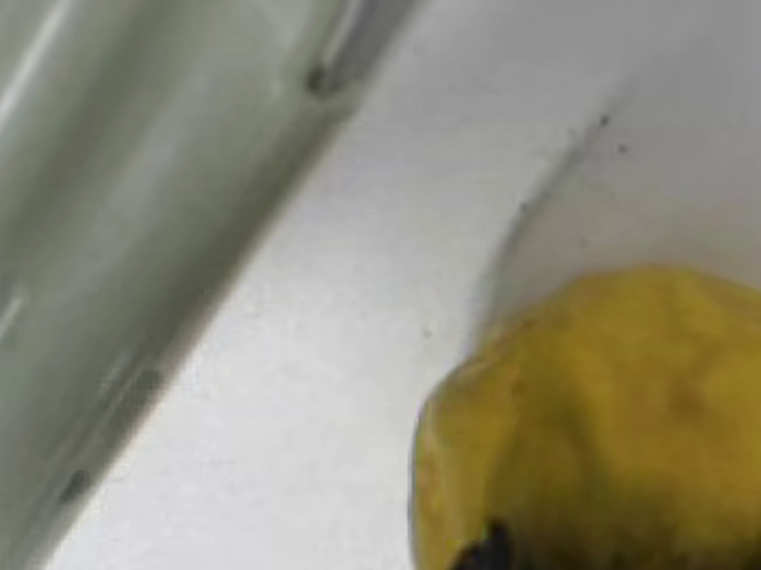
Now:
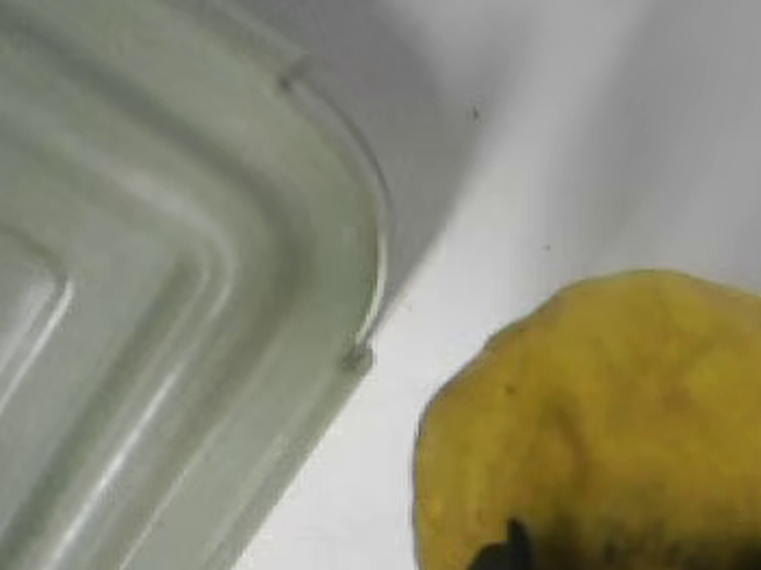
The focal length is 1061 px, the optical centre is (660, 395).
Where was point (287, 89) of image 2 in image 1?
out of view
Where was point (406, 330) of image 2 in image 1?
[413, 68]
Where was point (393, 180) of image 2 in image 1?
out of view
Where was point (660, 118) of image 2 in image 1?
out of view
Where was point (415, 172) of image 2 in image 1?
out of view
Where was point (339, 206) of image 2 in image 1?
out of view
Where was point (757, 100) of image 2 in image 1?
out of view
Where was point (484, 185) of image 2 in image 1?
out of view
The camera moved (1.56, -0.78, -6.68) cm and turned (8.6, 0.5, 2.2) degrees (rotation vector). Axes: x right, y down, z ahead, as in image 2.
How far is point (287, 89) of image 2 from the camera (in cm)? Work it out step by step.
In image 1: out of view, so can't triangulate
Depth ≈ 19.8 cm
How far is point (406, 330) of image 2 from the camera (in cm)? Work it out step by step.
In image 1: (413, 68)
Lens distortion: small
Corrected for the turn = (413, 68) rotated by (-8.6, -0.5, -2.2) degrees = (403, 245)
Shift in y = 245 - 330 = -85 px
Pixels from centre = 245 - 395 = -150 px
Depth = (focal length * move down - pixels from centre * move ahead) / shift = (1061 * (-0.78) - (-150) * (-6.68)) / (-85) = (-827.58 - 1002) / (-85) = -1829.58 / (-85) = 21.5 cm
